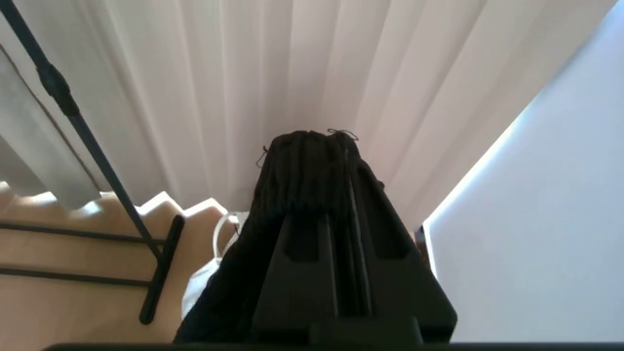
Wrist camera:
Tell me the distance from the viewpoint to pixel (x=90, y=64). ~80.3 cm.
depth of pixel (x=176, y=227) ~124.5 cm.
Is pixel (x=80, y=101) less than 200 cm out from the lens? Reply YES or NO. YES.
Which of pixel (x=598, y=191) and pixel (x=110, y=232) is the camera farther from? Pixel (x=110, y=232).
